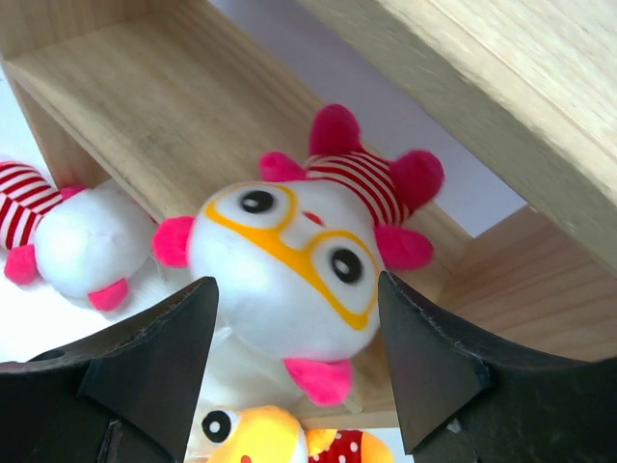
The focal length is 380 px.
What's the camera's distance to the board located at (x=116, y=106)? Depth: 29.7 cm.
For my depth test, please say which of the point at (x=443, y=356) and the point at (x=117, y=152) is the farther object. The point at (x=117, y=152) is more distant.
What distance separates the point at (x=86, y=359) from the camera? 6.9 cm or so.
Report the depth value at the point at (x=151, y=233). Looks like 42.5 cm.
